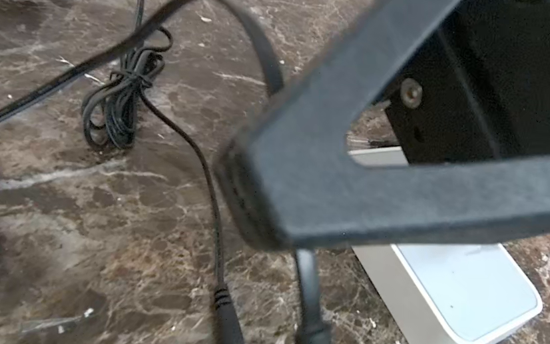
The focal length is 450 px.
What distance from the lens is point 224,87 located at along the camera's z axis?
26.4 cm

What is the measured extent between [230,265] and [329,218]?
12.9cm

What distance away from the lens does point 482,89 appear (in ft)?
0.31

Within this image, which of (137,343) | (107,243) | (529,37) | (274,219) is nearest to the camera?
(274,219)

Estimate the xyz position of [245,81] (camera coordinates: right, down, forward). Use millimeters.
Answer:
(-17, -50, 276)

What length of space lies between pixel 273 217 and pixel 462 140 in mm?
60

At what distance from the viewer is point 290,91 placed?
0.07 metres

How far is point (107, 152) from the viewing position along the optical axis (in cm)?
20.1

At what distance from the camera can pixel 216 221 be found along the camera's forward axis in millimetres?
194

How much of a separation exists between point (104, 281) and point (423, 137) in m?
0.12

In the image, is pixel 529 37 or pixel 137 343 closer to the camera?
pixel 529 37

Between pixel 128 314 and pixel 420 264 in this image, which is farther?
pixel 420 264

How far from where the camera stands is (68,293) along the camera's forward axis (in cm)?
15.4

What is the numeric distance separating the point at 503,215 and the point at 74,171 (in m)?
0.17

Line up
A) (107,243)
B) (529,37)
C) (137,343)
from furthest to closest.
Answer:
(107,243) > (137,343) > (529,37)

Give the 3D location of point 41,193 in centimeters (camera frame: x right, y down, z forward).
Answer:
(-8.7, 0.8, 17.7)

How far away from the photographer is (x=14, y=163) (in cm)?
18.2

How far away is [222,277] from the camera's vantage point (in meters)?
0.17

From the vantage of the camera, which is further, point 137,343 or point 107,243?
point 107,243

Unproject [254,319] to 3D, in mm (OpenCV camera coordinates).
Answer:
(-7, 53, 170)

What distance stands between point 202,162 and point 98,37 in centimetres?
9.9

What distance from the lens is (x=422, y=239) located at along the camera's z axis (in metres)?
0.07
